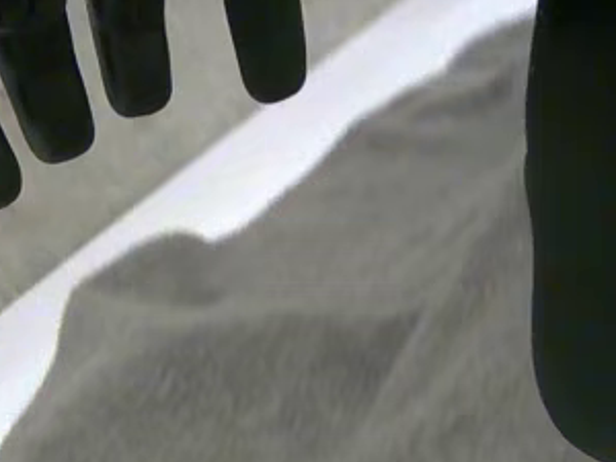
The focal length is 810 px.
Depth reading at the spot at <237, 202> (millimetres)?
roughly 642 millimetres
Depth reading at the spot at <91, 239> (millimetres)?
roughly 764 millimetres
Need depth of the spot at <109, 130> from the camera. I need it in millimetres.
roughly 778 millimetres
What's the straight distance from the spot at <109, 130> over to the spot at <70, 278> (millimetres)?
roughly 166 millimetres
